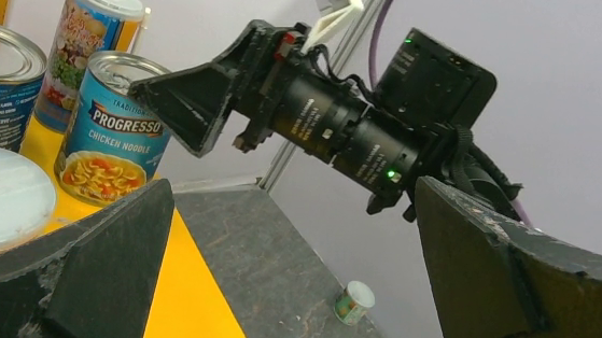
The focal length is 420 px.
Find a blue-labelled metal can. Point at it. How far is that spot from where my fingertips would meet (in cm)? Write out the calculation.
Where the fingertips would meet: pixel (291, 187), depth ≈ 14.9 cm
Blue-labelled metal can: pixel (115, 141), depth ≈ 33.3 cm
Forward = object depth - fingertip depth = 33.3 - 14.9 = 18.4 cm
Right of the fingertips ≈ -14.3 cm
Down from the fingertips ≈ -1.2 cm
Distance = sqrt(forward^2 + right^2 + down^2) = sqrt(18.4^2 + (-14.3)^2 + (-1.2)^2) = 23.3 cm
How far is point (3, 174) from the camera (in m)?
0.228
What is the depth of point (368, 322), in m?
0.942
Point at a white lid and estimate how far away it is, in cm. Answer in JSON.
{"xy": [1, 197], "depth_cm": 21.6}
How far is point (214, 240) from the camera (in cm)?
91.9
